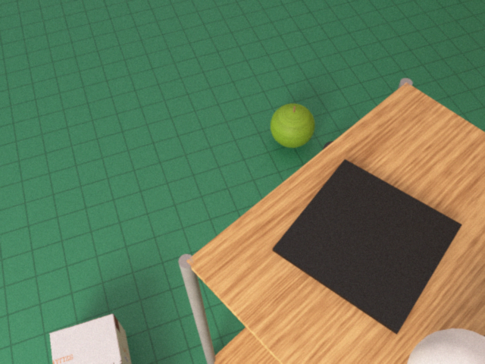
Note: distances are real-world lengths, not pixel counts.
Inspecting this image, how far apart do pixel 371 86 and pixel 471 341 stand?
1.965 feet

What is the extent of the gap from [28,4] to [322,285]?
0.853m

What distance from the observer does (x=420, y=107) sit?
0.416m

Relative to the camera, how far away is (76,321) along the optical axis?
1.934ft

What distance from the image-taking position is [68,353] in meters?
0.507

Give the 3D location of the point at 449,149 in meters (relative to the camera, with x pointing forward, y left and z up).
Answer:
(0.392, -0.164, 0.026)

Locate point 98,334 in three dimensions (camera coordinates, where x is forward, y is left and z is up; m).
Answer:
(0.518, 0.151, -0.160)

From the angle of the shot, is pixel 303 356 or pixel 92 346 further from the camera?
pixel 92 346

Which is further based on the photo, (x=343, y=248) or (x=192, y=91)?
(x=192, y=91)

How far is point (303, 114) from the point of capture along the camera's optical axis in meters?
0.691

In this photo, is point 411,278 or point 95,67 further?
point 95,67

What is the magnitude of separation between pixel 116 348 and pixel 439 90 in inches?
24.20

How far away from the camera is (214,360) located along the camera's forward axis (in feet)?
1.801

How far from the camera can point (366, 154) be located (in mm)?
390

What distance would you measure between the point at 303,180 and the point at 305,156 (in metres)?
0.350

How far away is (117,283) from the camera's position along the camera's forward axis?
0.616 metres

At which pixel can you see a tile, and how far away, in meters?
(369, 243), 0.342 meters

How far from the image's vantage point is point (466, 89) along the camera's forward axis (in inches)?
31.17
